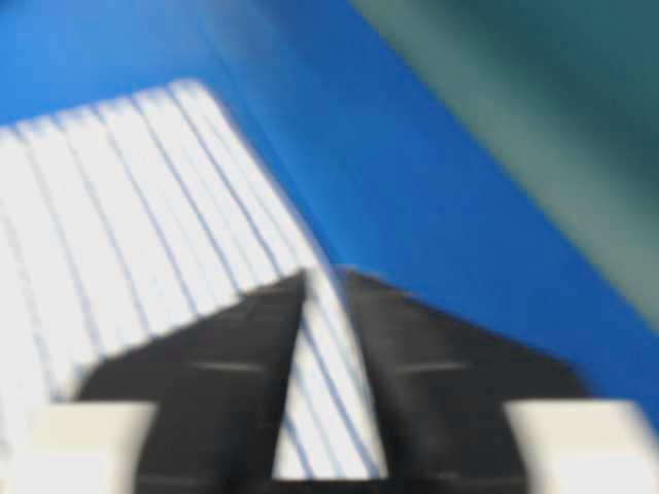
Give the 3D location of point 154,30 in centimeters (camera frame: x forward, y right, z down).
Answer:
(58.3, -14.8, -19.7)

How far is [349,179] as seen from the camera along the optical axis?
459 mm

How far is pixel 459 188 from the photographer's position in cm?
45.1

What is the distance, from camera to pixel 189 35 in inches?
22.70

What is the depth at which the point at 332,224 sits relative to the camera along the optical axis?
43.2cm

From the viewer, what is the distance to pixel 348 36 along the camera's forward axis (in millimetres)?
572

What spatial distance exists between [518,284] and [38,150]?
0.341 meters

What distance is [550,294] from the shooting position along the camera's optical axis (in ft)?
1.283

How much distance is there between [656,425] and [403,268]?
15.9cm

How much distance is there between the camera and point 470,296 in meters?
0.392

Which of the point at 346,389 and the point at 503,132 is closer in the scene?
the point at 346,389

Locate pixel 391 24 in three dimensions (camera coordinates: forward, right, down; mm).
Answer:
(585, 58, -203)

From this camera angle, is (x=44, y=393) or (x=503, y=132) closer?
(x=44, y=393)

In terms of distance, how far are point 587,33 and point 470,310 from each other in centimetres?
23.6

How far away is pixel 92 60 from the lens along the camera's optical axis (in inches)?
21.83

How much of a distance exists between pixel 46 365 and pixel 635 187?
0.375 m

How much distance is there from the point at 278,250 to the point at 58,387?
0.147 meters

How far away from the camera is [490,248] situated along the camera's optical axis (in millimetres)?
416

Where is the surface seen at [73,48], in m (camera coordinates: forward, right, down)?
(0.565, -0.213, -0.176)

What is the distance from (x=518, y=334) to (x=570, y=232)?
0.091 metres
